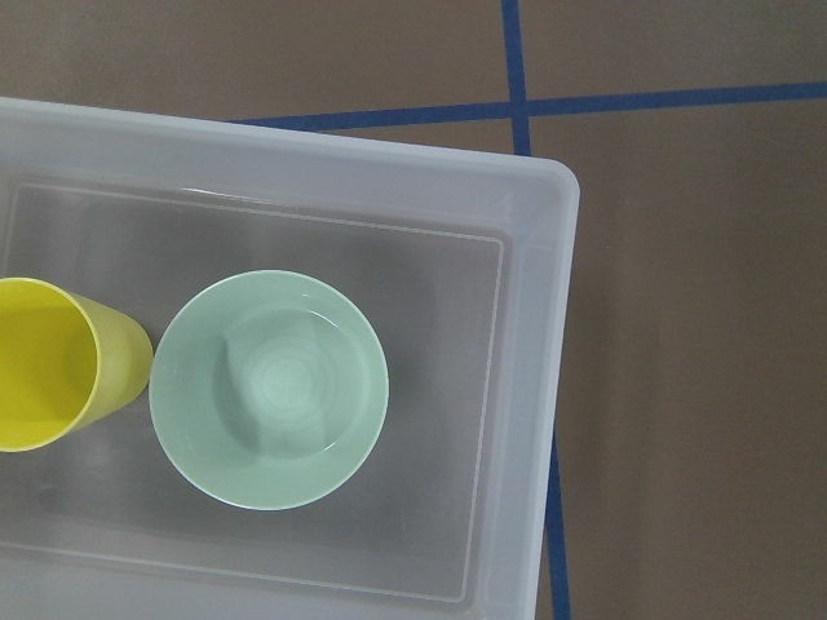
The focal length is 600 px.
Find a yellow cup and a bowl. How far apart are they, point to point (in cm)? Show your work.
Yellow cup: pixel (52, 366), depth ≈ 32.9 cm
Bowl: pixel (269, 389), depth ≈ 34.6 cm
Gap in the image plane ≈ 11.6 cm
Depth gap = 34.6 - 32.9 = 1.7 cm
Distance = √(gap in the image plane² + depth gap²) = √(11.6² + 1.7²) = 11.7 cm
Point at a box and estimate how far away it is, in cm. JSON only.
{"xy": [549, 389], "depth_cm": 25.0}
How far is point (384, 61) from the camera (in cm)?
36.0
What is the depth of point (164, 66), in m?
0.360
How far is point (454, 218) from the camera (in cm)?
34.8
